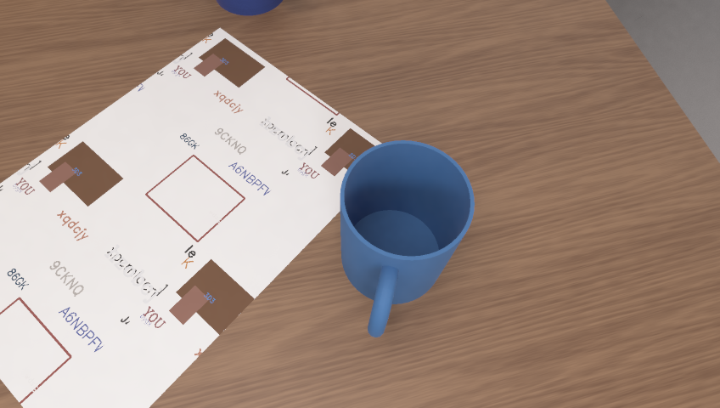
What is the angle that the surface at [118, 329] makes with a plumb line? Approximately 90 deg.
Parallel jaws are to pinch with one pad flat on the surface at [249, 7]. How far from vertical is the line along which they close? Approximately 85 deg.
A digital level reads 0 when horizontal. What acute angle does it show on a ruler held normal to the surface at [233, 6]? Approximately 5 deg.
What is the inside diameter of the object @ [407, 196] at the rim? Approximately 7.0 centimetres.
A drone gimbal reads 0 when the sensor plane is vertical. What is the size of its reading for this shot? Approximately 63 deg.
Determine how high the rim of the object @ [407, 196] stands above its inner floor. Approximately 8.9 centimetres.
